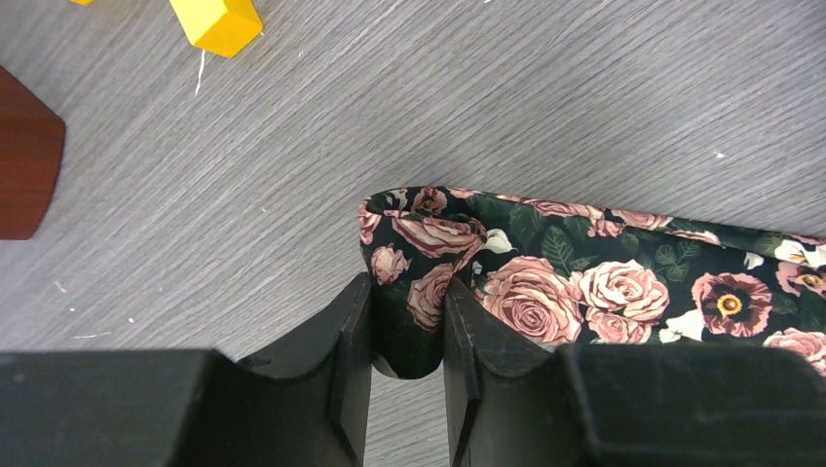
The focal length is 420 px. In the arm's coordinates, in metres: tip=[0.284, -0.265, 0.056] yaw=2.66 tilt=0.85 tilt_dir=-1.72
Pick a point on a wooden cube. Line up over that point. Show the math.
Wooden cube: pixel (32, 128)
Spot straight below the gripper: (436, 268)
Gap right in the picture ~ -0.241 m
Gap up in the picture ~ 0.070 m
Picture right, in the arm's axes = (cos(yaw), sin(yaw)) = (cos(2.66), sin(2.66)) = (-0.886, 0.463)
Picture up, in the arm's axes = (-sin(yaw), cos(yaw)) = (-0.463, -0.886)
Move = gap right * picture right + gap up * picture up = -0.241 * (-0.886, 0.463) + 0.070 * (-0.463, -0.886) = (0.181, -0.174) m
Goal = tip + move = (0.284, -0.265) + (0.181, -0.174) = (0.465, -0.439) m
Distance to move = sqrt(0.181**2 + (-0.174)**2) = 0.251 m
Lined up before moving (within 0.02 m)? 0.251 >= 0.02, so no
